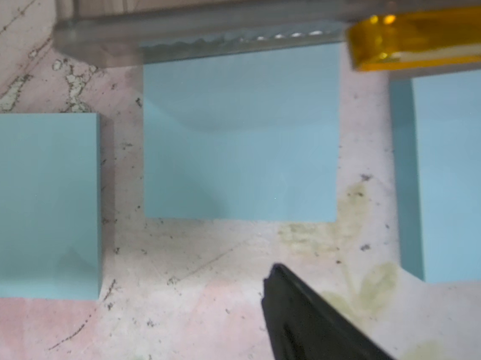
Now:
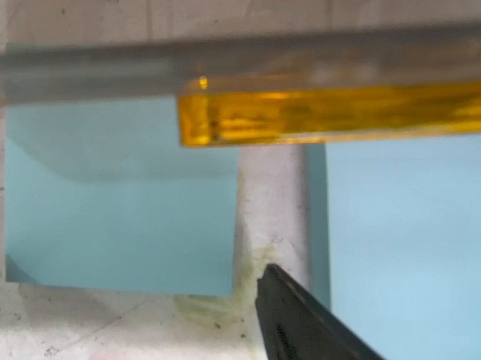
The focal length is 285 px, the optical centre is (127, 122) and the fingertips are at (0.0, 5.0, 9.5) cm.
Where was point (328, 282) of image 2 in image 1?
[418, 210]
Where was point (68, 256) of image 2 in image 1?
[196, 194]
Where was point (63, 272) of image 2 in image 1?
[191, 207]
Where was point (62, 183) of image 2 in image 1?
[190, 134]
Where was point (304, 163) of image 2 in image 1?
[388, 113]
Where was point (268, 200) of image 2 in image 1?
[358, 146]
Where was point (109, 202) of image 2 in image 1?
[230, 148]
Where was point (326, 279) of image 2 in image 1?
[416, 207]
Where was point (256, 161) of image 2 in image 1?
[348, 112]
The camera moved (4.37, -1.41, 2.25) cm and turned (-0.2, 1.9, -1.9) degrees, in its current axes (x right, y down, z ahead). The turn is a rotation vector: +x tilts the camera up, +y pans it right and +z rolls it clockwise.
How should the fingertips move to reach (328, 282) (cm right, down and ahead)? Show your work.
In image 1: (418, 210)
Lens distortion: small
With the camera's turn undone = (418, 210) rotated by (0.2, -1.9, 1.9) degrees = (396, 215)
Parallax in x = 396 - 328 = 68 px
Pixels from centre = 396 - 127 = 269 px
Depth = (focal length * move right - pixels from centre * move ahead) / parallax = (285 * 4.37 - 269 * 2.25) / 68 = (1245.45 - 605.25) / 68 = 640.2 / 68 = 9.4 cm
Right of the camera ~ 6.6 cm
Down from the camera ~ 5.0 cm
Offset = (right, down, depth) - fingertips = (6.6, 5.0, 9.4) - (0.0, 5.0, 9.5) = (6.6, 0.0, -0.1) cm
Would closing now pinch that exact spot? no
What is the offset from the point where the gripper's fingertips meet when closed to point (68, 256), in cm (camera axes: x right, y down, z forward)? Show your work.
In image 1: (196, 194)
Lens distortion: small
With the camera's turn undone = (196, 194) rotated by (0.2, -1.9, 1.9) degrees = (184, 194)
Parallax in x = 184 - 68 = 116 px
Pixels from centre = 184 - 127 = 57 px
Depth = (focal length * move right - pixels from centre * move ahead) / parallax = (285 * 4.37 - 57 * 2.25) / 116 = (1245.45 - 128.25) / 116 = 1117.2 / 116 = 9.6 cm
Right of the camera ~ -2.0 cm
Down from the camera ~ 4.3 cm
Offset = (right, down, depth) - fingertips = (-2.0, 4.3, 9.6) - (0.0, 5.0, 9.5) = (-2.0, -0.7, 0.1) cm
Would closing now pinch that exact spot? yes
